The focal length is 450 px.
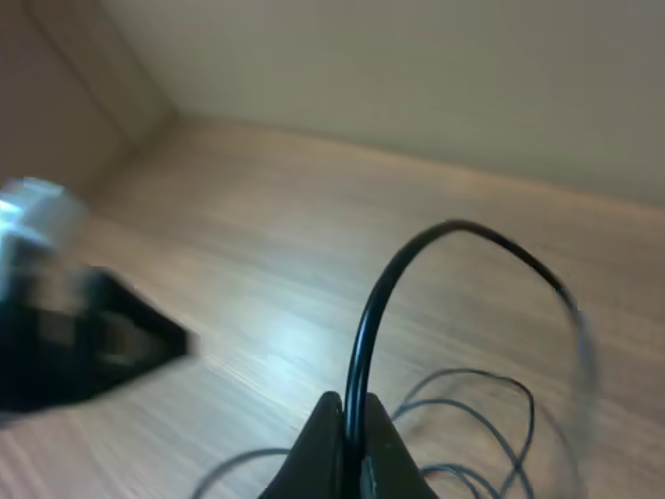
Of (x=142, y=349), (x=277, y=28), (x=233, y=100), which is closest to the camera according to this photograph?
(x=142, y=349)

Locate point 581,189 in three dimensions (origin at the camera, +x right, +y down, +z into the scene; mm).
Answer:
(288, -70, 506)

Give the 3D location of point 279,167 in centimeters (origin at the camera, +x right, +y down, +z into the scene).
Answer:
(-8.3, -12.9, 70.8)

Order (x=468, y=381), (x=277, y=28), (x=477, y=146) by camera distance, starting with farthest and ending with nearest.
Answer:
(x=277, y=28) → (x=477, y=146) → (x=468, y=381)

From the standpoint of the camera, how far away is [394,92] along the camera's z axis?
57.9 cm

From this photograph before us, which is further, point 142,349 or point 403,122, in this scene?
point 403,122

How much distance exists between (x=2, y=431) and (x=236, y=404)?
0.314 m

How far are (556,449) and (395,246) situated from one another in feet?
0.888

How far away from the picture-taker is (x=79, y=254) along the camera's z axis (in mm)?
731

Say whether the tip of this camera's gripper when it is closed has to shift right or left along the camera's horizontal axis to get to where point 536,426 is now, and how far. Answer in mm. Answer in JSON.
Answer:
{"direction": "right", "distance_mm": 172}

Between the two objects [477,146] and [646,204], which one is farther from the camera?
[477,146]

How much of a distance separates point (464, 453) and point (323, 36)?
0.504m

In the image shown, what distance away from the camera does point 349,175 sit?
2.118 ft

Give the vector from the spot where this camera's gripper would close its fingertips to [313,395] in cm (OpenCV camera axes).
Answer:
(-2.3, 11.5, 36.5)

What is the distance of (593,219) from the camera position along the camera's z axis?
0.478 metres

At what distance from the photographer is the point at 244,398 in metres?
0.483

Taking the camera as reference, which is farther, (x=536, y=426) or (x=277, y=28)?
(x=277, y=28)

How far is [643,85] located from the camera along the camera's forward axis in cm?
40.2

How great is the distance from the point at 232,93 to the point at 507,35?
488 millimetres

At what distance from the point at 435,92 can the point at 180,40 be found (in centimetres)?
45.2

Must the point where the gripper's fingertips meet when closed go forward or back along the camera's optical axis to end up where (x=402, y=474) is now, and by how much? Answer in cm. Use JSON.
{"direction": "back", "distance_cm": 3.5}

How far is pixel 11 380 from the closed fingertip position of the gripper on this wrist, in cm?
17.7

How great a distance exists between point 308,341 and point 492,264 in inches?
8.68

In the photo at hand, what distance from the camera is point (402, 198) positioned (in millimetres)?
585

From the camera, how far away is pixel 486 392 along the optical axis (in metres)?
0.407

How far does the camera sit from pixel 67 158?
2.681ft

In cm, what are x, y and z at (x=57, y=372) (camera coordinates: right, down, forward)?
(-12.4, 5.5, 20.7)
